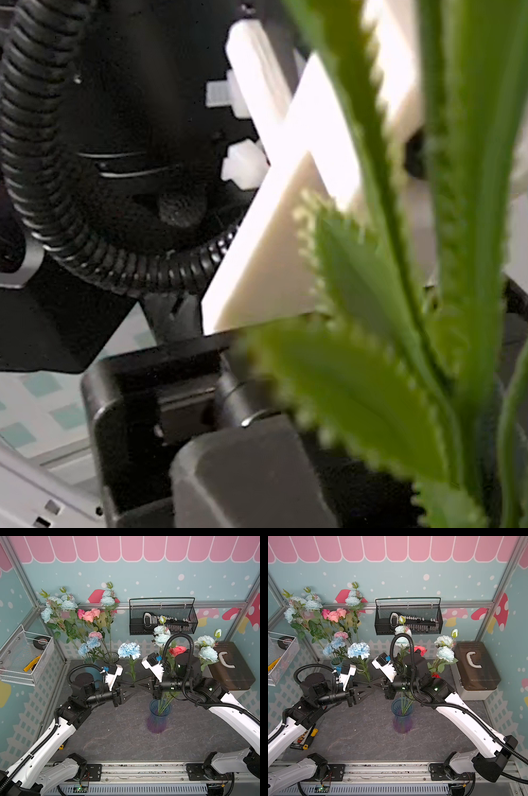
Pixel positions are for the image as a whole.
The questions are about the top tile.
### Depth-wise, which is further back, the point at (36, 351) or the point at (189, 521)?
The point at (36, 351)

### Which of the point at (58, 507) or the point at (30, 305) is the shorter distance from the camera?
The point at (30, 305)

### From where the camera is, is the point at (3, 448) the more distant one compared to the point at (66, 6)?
Yes

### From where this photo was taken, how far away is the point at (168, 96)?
~19.1 cm

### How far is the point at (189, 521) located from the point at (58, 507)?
~33.6 cm

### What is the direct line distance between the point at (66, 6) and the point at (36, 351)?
~13.3 cm

